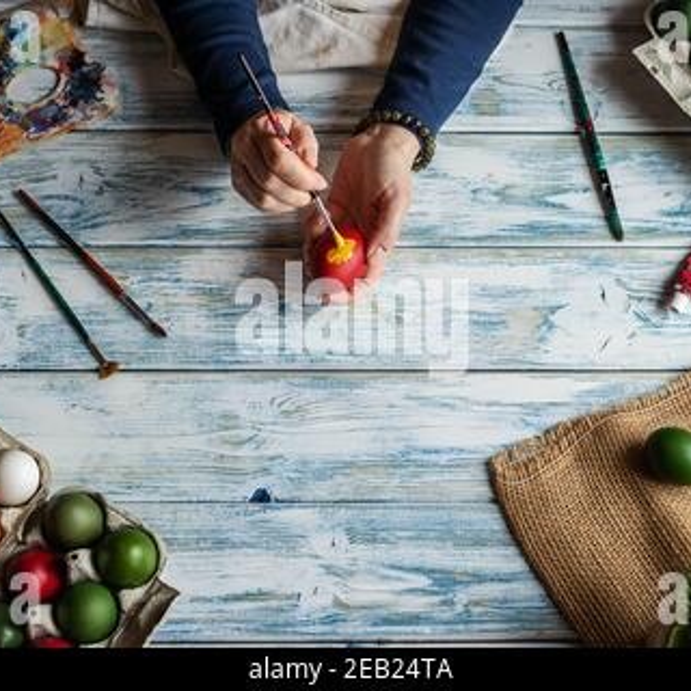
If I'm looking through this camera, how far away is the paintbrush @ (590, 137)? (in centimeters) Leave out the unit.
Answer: 140.7
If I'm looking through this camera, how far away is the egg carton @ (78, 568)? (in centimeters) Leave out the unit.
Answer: 117.2
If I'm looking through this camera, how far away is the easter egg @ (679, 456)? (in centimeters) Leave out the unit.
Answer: 123.9
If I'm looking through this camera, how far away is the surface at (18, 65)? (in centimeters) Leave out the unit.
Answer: 142.7
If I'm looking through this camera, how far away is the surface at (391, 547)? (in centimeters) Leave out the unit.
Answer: 123.7
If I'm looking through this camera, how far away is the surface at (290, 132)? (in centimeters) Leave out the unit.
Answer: 130.8
